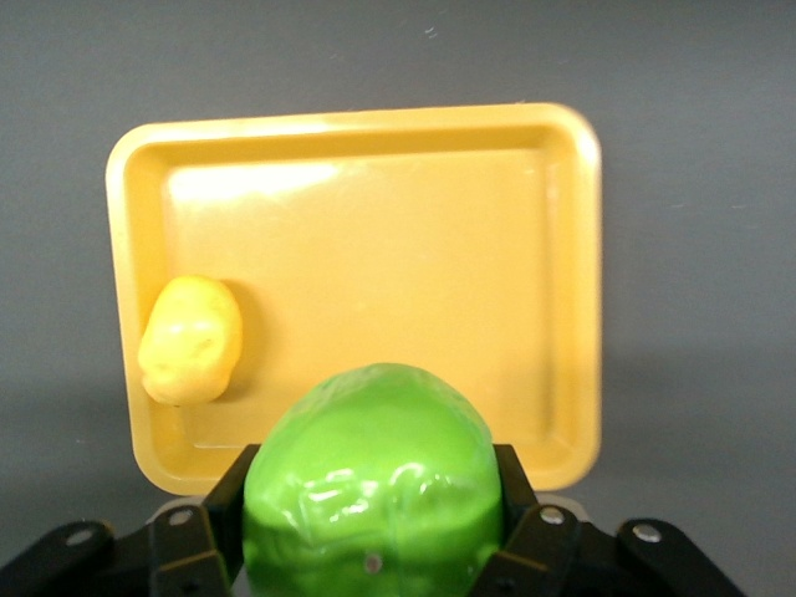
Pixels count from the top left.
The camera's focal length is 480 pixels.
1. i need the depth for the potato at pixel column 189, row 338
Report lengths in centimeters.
29.5
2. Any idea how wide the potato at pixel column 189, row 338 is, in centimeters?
6.0
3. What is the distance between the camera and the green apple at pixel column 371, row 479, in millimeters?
110
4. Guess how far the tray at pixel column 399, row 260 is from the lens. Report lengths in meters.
0.347
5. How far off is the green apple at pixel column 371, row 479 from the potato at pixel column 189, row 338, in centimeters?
22.3
